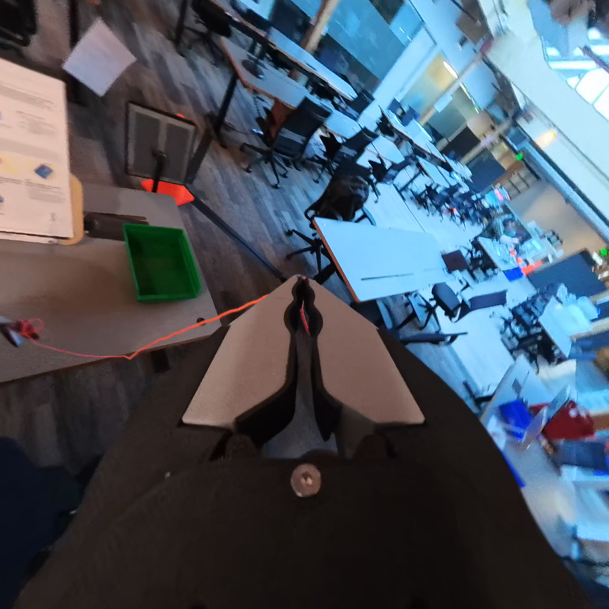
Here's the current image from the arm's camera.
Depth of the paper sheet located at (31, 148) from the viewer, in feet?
2.3ft.

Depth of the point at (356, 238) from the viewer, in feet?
7.3ft.

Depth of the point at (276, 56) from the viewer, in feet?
13.3ft.

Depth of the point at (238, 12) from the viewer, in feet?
11.2ft.

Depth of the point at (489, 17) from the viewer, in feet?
15.7ft.

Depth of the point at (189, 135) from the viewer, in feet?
3.7ft.

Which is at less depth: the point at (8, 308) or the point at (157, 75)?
The point at (8, 308).

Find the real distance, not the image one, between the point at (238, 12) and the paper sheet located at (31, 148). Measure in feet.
14.5ft.

